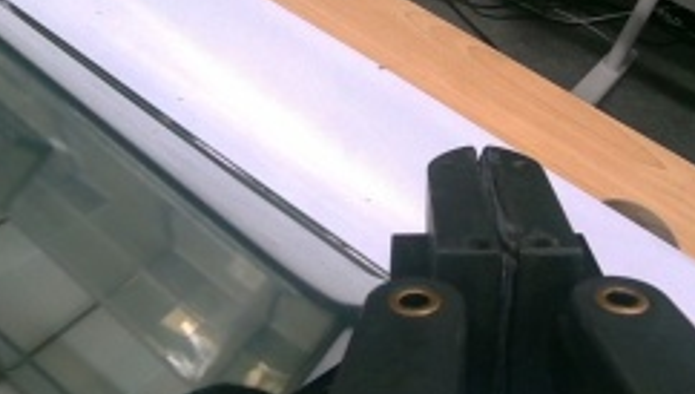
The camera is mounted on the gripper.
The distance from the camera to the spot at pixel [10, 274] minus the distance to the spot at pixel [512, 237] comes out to 10cm.
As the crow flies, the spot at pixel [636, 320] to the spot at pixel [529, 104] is 31cm.
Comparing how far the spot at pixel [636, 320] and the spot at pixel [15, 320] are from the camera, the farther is the spot at pixel [15, 320].
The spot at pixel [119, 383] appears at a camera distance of 20cm.
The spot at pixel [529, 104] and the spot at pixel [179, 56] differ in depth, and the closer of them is the spot at pixel [179, 56].
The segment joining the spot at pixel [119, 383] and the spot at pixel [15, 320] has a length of 3cm.
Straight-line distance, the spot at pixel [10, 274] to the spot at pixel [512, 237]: 15cm.
